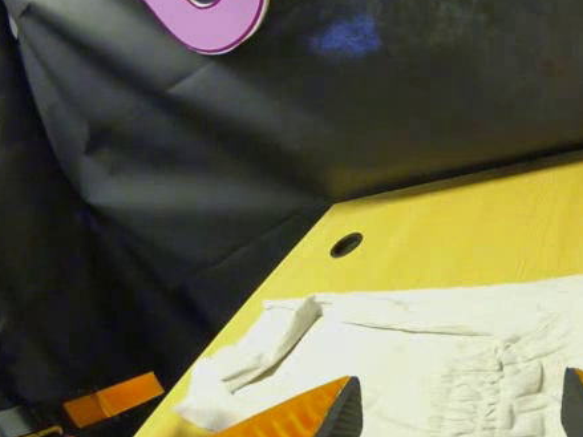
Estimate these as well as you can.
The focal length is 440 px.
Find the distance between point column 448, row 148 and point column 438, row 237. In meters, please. 0.132
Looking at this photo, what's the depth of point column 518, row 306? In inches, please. 11.5
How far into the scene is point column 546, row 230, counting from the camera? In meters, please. 0.365
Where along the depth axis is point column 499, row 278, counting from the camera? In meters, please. 0.355
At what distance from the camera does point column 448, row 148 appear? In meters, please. 0.504
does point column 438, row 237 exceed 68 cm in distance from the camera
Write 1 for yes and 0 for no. 0
